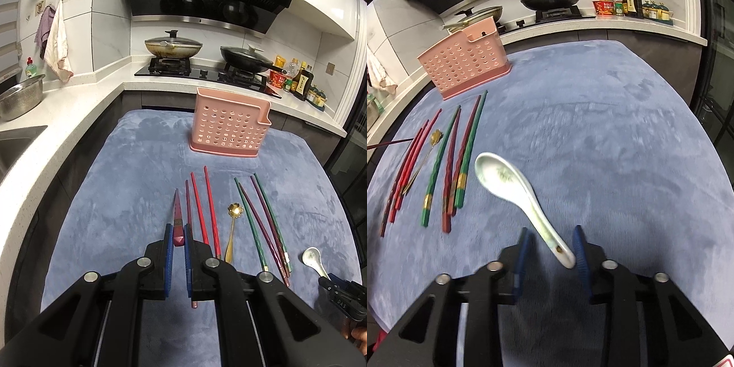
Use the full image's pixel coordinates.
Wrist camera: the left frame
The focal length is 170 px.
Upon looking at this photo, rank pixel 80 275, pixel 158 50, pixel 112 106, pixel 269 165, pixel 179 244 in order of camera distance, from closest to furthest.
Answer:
pixel 179 244 < pixel 80 275 < pixel 269 165 < pixel 112 106 < pixel 158 50

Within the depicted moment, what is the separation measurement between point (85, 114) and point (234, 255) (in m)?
0.497

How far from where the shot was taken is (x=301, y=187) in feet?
1.285

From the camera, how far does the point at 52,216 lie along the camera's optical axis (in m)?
0.311

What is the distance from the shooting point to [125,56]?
90.5 cm

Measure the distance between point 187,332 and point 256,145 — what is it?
0.430 metres

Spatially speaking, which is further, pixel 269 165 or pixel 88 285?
pixel 269 165

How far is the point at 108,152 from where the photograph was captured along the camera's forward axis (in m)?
0.394

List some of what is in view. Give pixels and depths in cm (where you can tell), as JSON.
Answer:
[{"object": "dark red chopstick", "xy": [178, 212]}, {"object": "blue mat", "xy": [127, 184], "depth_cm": 34.0}, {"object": "steel colander", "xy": [20, 99]}, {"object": "gold spoon", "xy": [235, 211], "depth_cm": 31.0}, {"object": "pink perforated holder", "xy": [230, 127], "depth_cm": 37.0}, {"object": "white counter", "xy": [70, 118], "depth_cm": 38.7}]

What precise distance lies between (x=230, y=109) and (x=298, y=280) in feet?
1.207

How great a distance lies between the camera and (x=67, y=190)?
0.379m

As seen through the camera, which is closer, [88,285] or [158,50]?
[88,285]

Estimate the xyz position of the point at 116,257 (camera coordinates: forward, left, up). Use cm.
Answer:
(24.2, 10.5, -11.7)

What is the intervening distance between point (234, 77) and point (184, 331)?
3.502 feet

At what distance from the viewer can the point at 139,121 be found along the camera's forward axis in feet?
1.623

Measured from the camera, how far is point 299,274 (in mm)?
240

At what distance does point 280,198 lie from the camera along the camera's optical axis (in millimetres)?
356

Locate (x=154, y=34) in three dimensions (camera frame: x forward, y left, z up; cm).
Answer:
(86.8, 19.3, 103.7)
